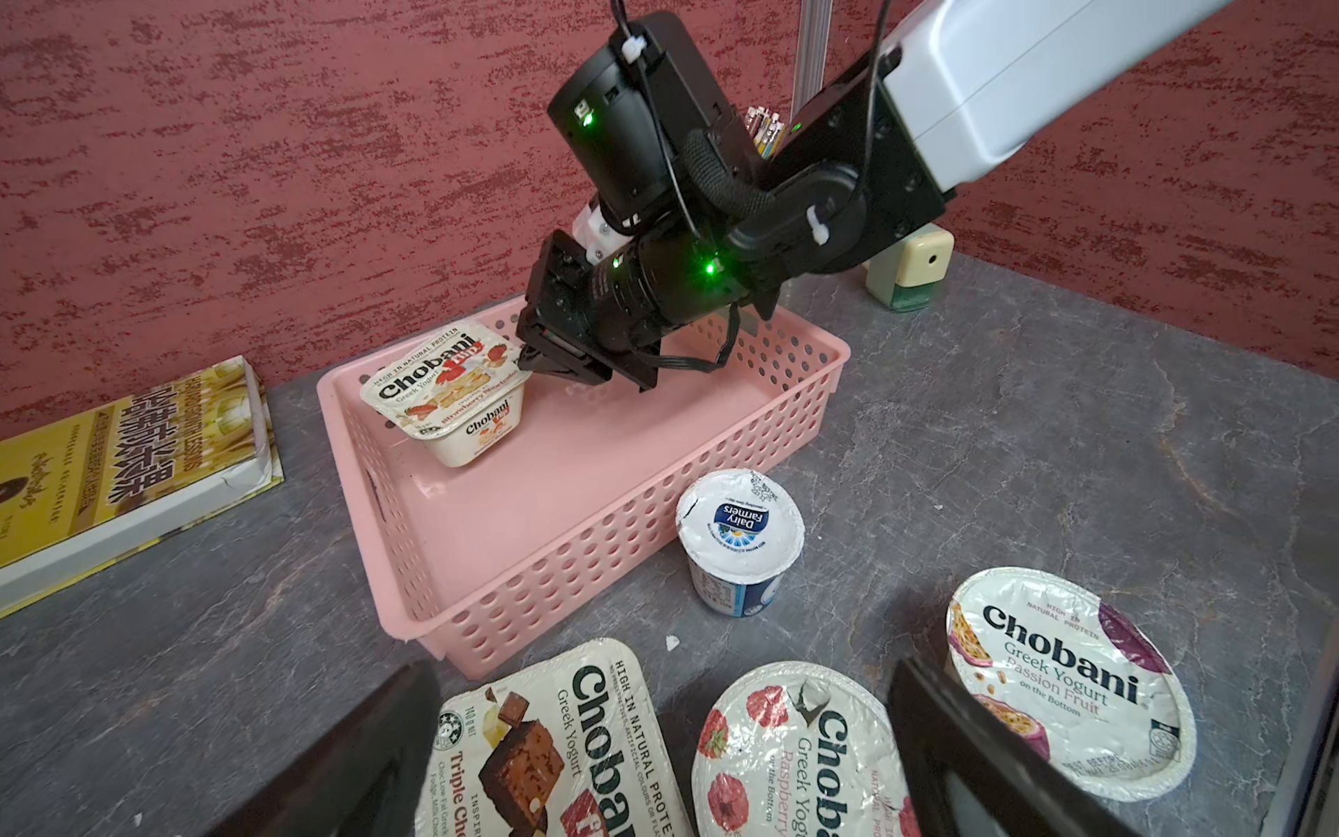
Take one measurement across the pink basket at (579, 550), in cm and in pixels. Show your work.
True size ≈ 33.7 cm
Opposite edges: (355, 534), (833, 394)
Size in the image = √((833 − 355)² + (534 − 394)²) = 498 px
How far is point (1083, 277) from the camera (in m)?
0.59
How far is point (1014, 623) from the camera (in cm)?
23.6
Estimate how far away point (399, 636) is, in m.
0.22
